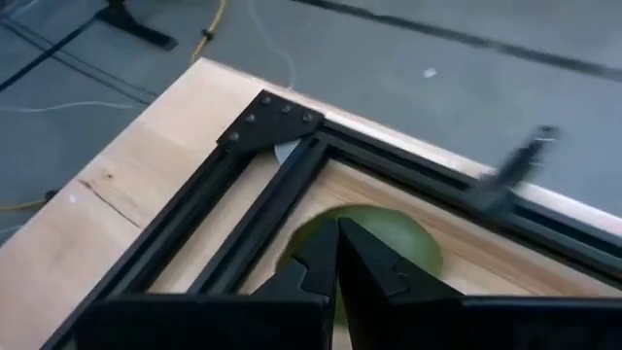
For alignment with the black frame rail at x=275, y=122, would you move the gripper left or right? Left
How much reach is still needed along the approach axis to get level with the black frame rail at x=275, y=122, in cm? 14.4 centimetres
